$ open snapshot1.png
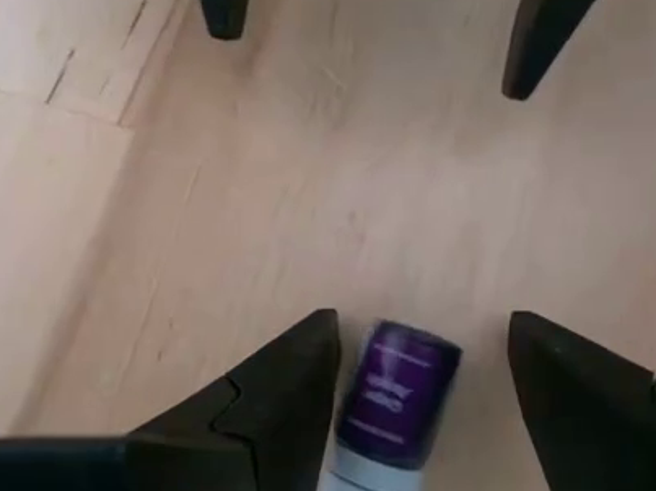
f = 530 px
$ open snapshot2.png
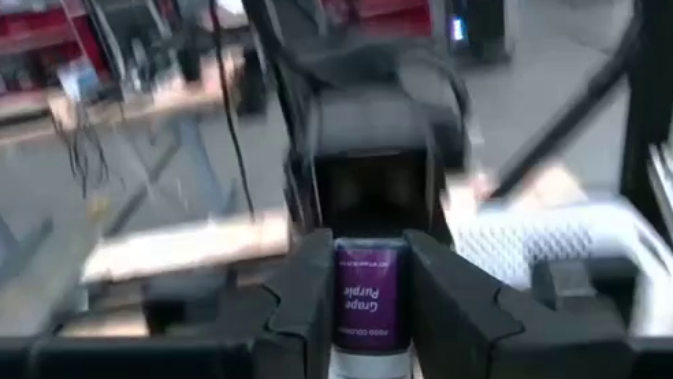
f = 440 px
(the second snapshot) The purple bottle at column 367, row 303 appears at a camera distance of 9.3 centimeters.
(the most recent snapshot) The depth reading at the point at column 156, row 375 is 3.5 centimeters.
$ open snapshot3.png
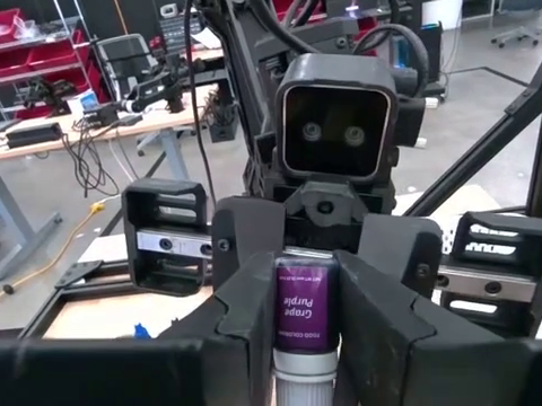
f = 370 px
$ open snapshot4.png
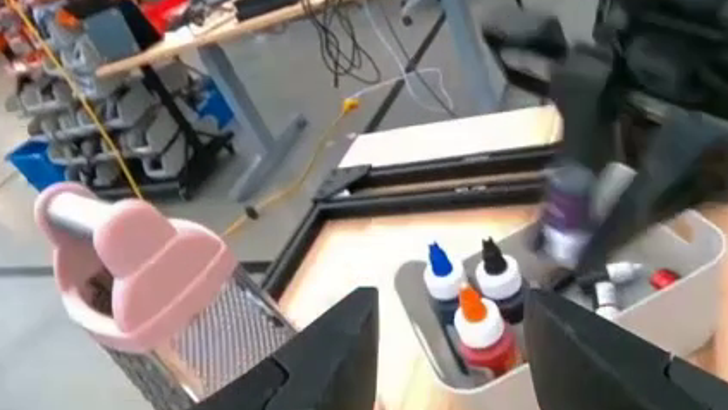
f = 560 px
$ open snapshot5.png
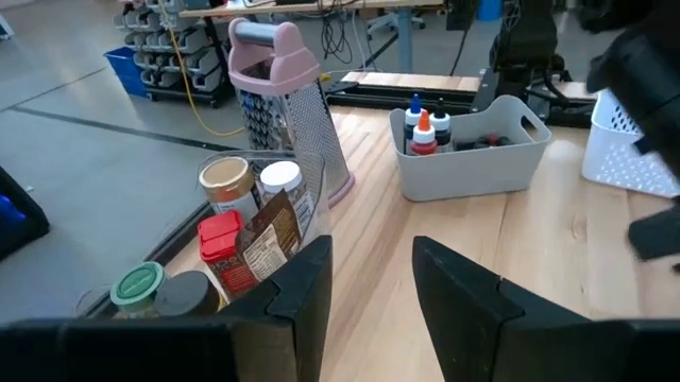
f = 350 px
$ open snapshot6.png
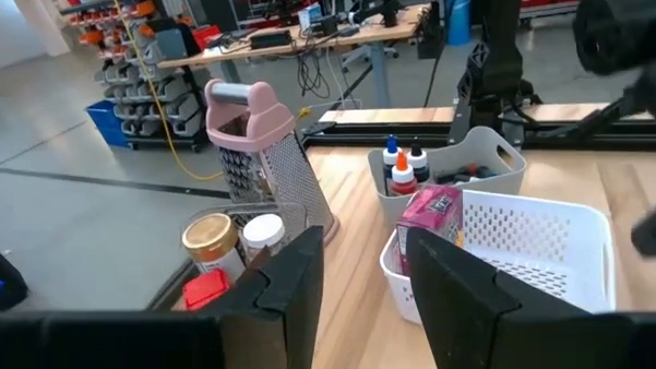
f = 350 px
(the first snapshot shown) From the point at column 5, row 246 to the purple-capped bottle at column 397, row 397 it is 7.8 centimeters.
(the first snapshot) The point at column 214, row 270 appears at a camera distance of 10.4 centimeters.
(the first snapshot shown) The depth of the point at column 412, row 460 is 8.9 centimeters.
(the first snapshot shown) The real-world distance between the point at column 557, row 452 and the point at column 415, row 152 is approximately 6.1 centimeters.
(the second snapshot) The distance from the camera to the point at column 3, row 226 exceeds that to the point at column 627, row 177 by 192.1 centimeters.
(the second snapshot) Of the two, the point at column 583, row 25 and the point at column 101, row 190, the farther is the point at column 583, row 25.
